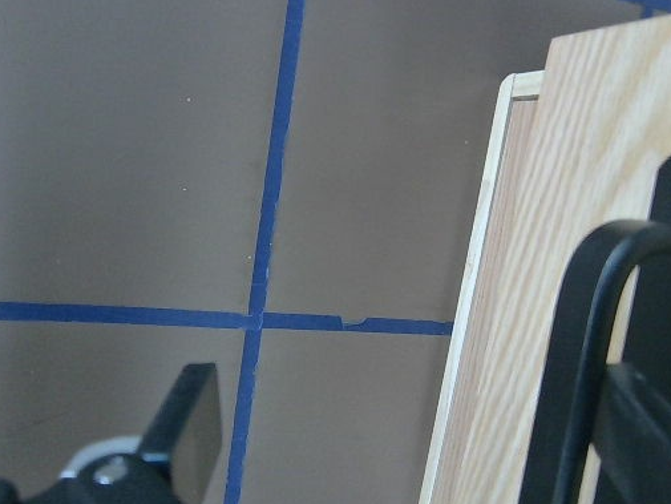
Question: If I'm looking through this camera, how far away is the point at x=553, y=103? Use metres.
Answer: 0.252 metres.

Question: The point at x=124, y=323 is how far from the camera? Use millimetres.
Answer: 349 millimetres.

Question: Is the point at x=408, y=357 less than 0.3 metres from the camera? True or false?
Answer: False.

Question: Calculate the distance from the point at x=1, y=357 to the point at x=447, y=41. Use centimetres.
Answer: 30.5 centimetres.

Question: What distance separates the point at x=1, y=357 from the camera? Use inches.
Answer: 13.2 inches.

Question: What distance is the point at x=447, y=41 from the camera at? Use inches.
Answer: 14.5 inches.

